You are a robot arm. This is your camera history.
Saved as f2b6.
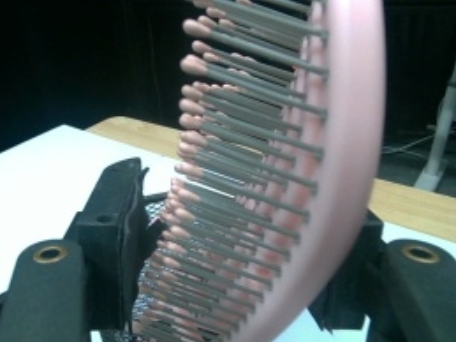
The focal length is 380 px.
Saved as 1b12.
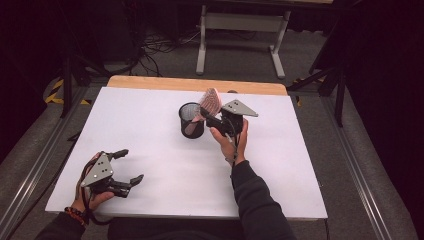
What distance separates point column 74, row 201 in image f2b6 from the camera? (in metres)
0.38

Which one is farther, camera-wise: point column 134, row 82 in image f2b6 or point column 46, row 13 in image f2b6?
point column 134, row 82 in image f2b6

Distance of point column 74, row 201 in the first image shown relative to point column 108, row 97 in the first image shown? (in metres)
1.11

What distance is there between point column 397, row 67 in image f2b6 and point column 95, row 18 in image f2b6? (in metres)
1.13

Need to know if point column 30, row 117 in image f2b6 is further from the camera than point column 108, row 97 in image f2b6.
No.

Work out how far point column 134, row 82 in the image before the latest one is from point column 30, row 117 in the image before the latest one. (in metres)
0.38

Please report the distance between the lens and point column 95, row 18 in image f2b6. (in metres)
1.26

